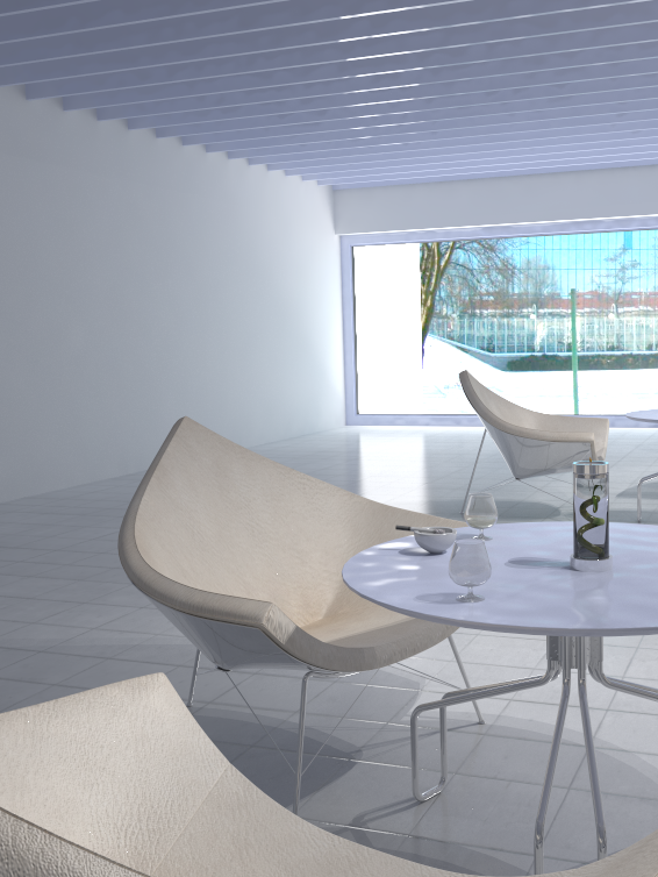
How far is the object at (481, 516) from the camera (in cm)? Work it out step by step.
Opposite edges: (482, 492), (482, 539)
Physical size ≈ 9.4 cm
Size in pixels = 539 - 492 = 47 px
Focal length ≈ 1030 px
Depth = focal length * physical size / size in pixels = 1030 * 9.4 / 47 = 206.0 cm
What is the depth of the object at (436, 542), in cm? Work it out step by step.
Opposite edges: (413, 535), (456, 535)
Physical size ≈ 8.1 cm
Size in pixels = 456 - 413 = 43 px
Depth = focal length * physical size / size in pixels = 1030 * 8.1 / 43 = 194.0 cm
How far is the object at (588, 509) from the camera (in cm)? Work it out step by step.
Opposite edges: (590, 461), (590, 570)
Physical size ≈ 19.2 cm
Size in pixels = 570 - 461 = 109 px
Depth = focal length * physical size / size in pixels = 1030 * 19.2 / 109 = 181.4 cm
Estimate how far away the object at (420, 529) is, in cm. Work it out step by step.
Opposite edges: (395, 528), (448, 531)
Physical size ≈ 10.2 cm
Size in pixels = sqrt((448 - 395)^2 + (531 - 528)^2) = 53 px
Depth = focal length * physical size / size in pixels = 1030 * 10.2 / 53 = 198.2 cm
